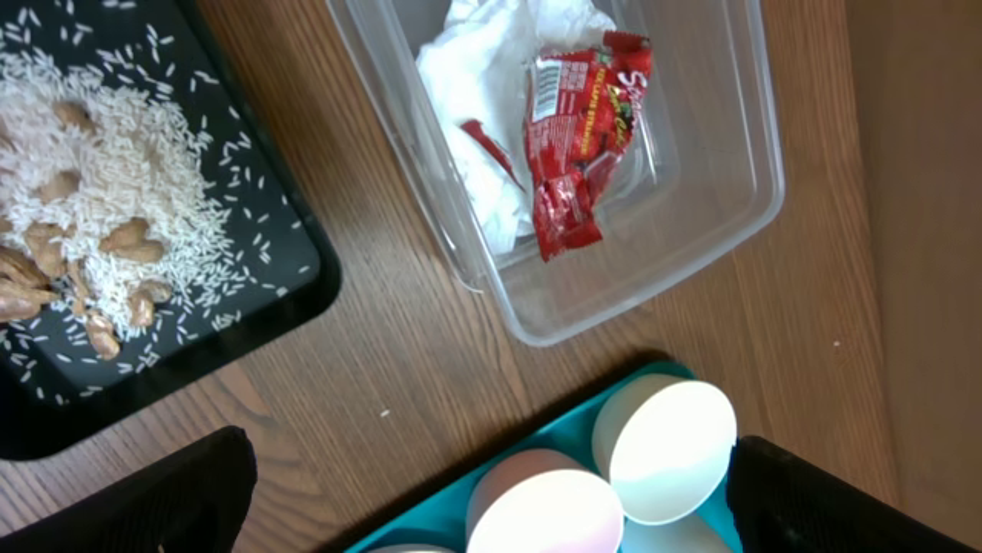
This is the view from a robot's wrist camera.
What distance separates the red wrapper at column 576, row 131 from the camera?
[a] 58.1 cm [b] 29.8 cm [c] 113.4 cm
b

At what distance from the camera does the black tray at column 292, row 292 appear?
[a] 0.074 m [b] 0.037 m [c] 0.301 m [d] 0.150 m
c

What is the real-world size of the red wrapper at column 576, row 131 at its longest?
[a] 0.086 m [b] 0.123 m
b

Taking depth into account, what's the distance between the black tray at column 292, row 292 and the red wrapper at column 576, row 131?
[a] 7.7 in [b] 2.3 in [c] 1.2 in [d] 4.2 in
a

